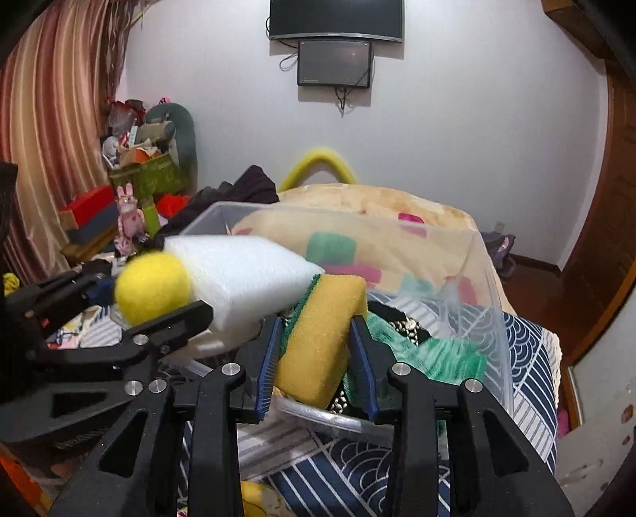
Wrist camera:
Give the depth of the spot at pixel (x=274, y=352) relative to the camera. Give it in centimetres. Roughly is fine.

roughly 9 cm

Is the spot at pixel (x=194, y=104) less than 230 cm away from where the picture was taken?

yes

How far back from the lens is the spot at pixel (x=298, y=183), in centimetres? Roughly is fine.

roughly 148 cm

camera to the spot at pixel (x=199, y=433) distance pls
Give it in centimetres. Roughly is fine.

roughly 5 cm

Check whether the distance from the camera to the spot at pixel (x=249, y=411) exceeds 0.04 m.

yes

